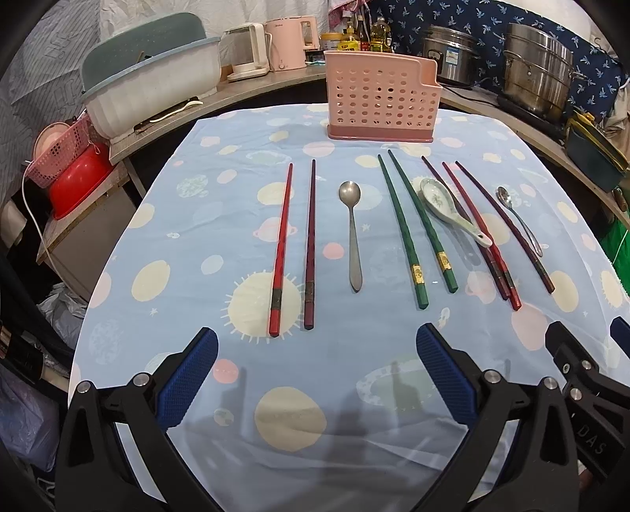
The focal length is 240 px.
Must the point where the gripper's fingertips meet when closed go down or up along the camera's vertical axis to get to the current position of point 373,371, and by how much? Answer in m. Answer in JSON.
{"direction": "down", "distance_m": 0.045}

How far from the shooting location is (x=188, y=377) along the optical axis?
7.7 cm

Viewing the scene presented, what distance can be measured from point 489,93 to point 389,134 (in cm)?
99.1

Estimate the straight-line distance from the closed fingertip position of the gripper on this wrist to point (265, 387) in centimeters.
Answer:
6.9

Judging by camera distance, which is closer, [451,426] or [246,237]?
[451,426]

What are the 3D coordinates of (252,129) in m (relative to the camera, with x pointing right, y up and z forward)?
(-0.120, 0.240, 0.406)

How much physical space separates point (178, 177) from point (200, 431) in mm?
351

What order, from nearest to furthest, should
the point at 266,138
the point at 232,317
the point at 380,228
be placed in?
the point at 232,317, the point at 380,228, the point at 266,138

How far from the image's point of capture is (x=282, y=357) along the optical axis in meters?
0.164

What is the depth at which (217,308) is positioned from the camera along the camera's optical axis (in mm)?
192

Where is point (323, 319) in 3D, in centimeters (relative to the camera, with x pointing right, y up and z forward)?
(0.6, -4.8, 18.2)

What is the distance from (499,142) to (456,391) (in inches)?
19.61

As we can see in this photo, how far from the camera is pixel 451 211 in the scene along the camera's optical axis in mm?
235

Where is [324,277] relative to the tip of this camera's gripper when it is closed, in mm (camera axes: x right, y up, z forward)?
(8, 16, 74)

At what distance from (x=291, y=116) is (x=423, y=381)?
1.576 ft

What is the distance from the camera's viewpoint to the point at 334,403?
0.456 feet

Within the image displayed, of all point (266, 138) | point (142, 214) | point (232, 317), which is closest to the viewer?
point (232, 317)

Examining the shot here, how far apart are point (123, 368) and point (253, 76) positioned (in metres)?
0.862

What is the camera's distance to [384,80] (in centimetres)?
27.1

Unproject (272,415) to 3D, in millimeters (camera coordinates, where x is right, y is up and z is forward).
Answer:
(-29, -107, 136)

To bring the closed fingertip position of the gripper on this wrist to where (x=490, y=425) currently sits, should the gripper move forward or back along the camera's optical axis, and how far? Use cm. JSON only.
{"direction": "back", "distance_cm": 8.9}

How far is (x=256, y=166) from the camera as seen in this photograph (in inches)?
12.82

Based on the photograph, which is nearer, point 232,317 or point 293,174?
point 232,317

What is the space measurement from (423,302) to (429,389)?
0.069 m

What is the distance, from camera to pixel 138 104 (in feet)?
1.266

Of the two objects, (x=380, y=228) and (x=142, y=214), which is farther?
(x=142, y=214)

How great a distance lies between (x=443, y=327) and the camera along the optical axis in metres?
0.164
